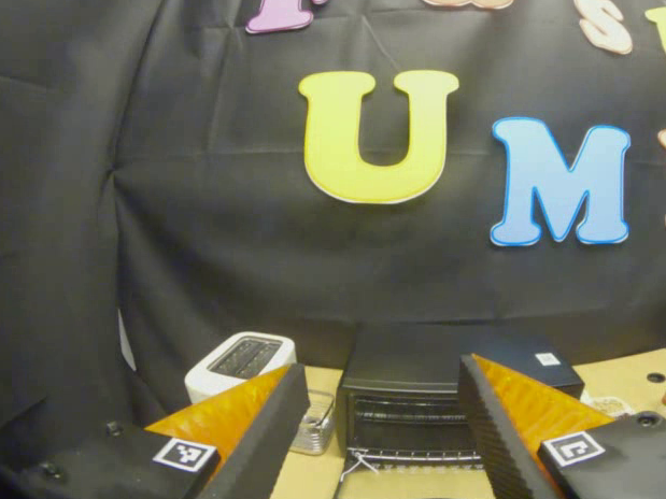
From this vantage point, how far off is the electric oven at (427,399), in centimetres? 40.2 cm.
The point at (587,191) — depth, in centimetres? 62.9 cm.
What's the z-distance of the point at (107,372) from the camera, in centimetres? 70.8 cm.
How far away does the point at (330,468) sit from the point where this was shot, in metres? 0.461 m.
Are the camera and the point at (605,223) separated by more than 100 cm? No.
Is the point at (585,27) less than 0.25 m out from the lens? No.
